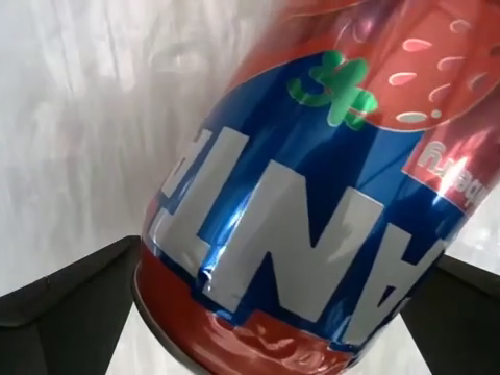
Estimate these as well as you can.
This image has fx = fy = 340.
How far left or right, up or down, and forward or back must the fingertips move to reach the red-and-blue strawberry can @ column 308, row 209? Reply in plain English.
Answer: Measured from the fingertips in the gripper frame, the red-and-blue strawberry can lies 0.6 centimeters right, 3.0 centimeters up and 3.7 centimeters back.
